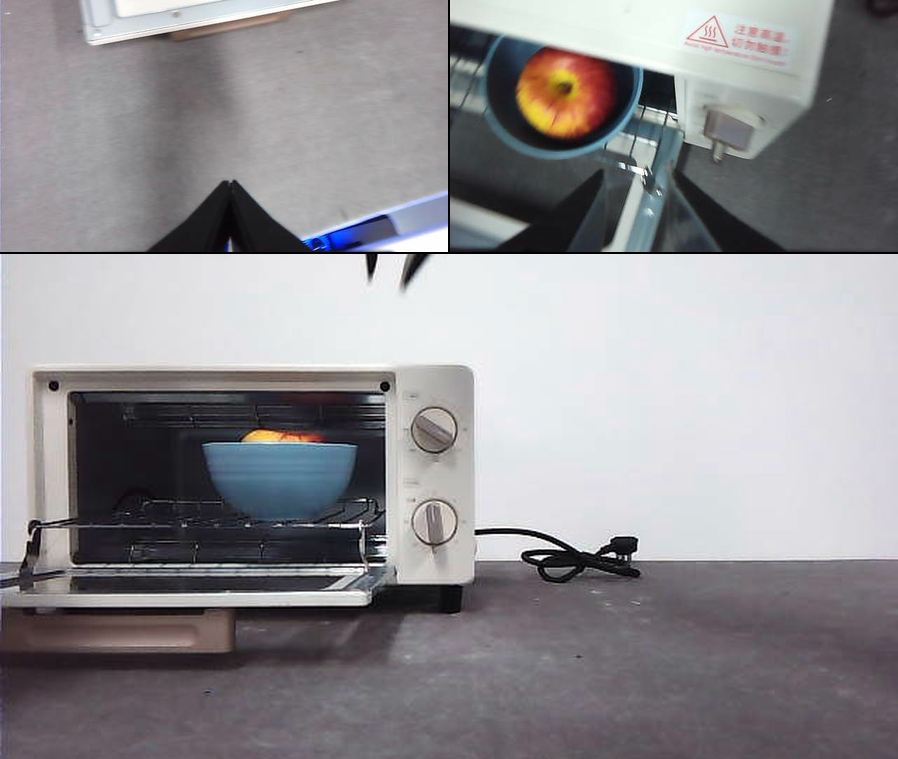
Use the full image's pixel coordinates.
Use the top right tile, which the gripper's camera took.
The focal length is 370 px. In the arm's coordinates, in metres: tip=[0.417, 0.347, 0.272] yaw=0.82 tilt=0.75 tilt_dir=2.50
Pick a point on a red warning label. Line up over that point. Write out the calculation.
Red warning label: pixel (737, 39)
Going straight down, the gripper lands at: (661, 222)
Offset right in the image ≈ 0.044 m
Offset up in the image ≈ 0.074 m
Image right, in the arm's axes = (cos(yaw), sin(yaw)) = (cos(0.82), sin(0.82)) = (0.682, 0.731)
Image up, in the arm's axes = (-sin(yaw), cos(yaw)) = (-0.731, 0.682)
Move = offset right × image right + offset up × image up = 0.044 × (0.682, 0.731) + 0.074 × (-0.731, 0.682) = (-0.024, 0.083) m
New position = tip + move = (0.417, 0.347) + (-0.024, 0.083) = (0.393, 0.430) m
Length of the move = √((-0.024)² + 0.083²) = 0.086 m
Lined up already (within 0.02 m)? 0.086 ≥ 0.02, so no
